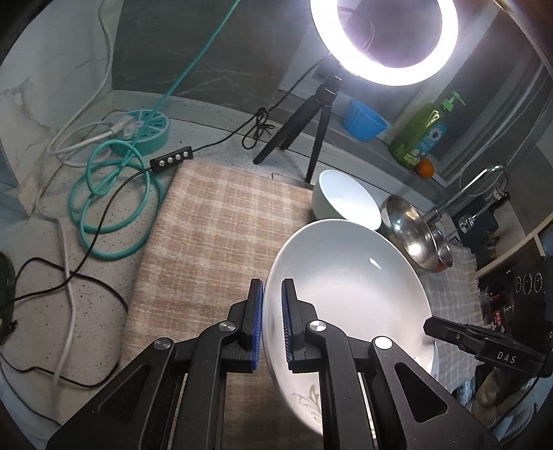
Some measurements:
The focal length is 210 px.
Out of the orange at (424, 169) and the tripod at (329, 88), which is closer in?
the tripod

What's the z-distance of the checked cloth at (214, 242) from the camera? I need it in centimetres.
22.9 centimetres

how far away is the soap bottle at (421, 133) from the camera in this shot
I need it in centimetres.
40.7 centimetres

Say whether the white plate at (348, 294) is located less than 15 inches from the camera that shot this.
yes

